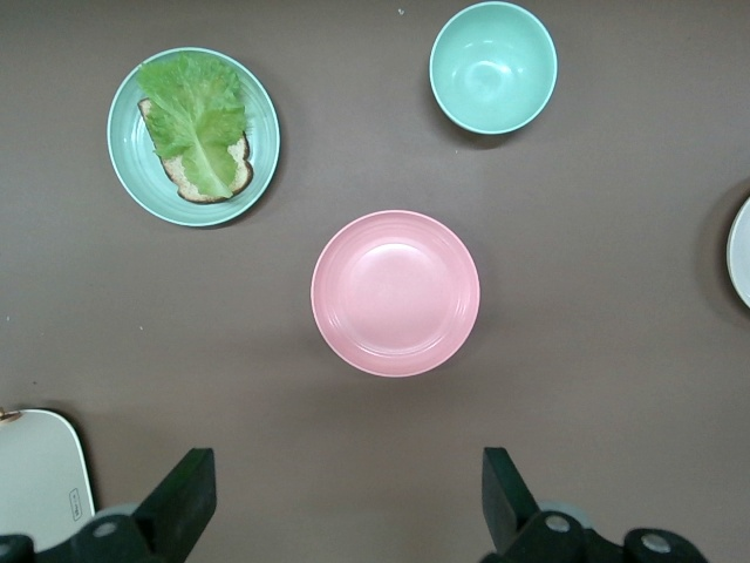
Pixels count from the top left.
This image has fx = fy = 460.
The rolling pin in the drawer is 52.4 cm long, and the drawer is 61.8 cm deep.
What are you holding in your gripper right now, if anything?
Nothing, the gripper is empty.
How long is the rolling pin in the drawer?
The rolling pin is 52.4 cm long.
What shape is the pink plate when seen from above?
The pink plate is round.
With the gripper opened to 14 centimetres, will the pink plate at pixel column 396, row 294 fit between the fingers? True or false?
False
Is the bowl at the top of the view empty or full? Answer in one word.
Empty
